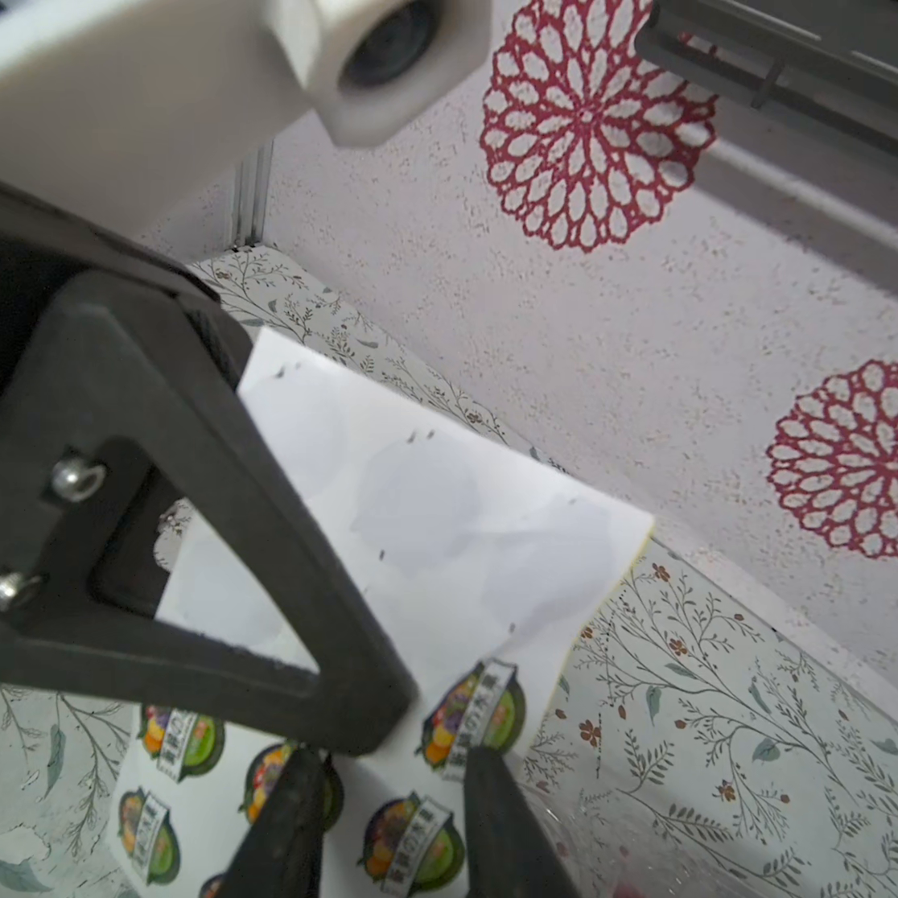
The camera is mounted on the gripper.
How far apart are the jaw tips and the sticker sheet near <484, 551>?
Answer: About 4.1 centimetres.
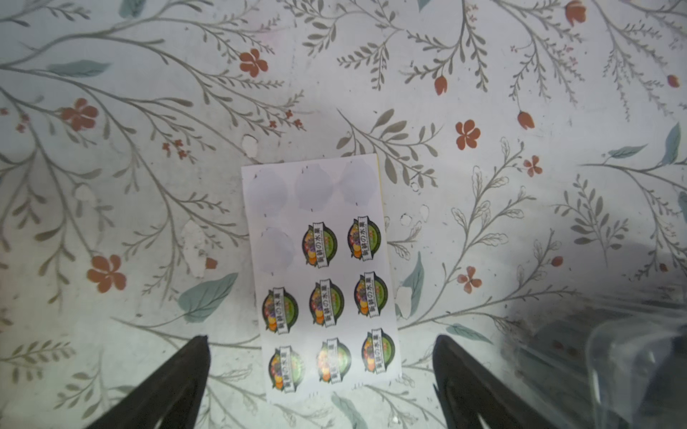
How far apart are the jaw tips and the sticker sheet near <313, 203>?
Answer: About 6.5 centimetres.
